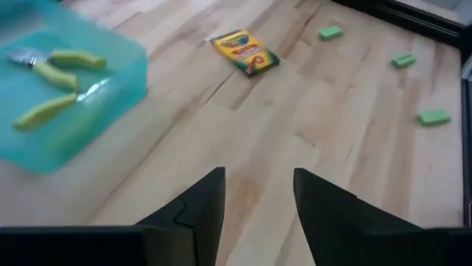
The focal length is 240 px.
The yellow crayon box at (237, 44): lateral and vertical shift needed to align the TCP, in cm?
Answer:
left by 1.3, up by 6.2
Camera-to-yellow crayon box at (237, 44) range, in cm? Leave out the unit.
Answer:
41.4
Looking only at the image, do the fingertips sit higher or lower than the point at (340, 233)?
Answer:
higher
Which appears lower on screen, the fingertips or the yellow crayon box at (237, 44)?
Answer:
the fingertips
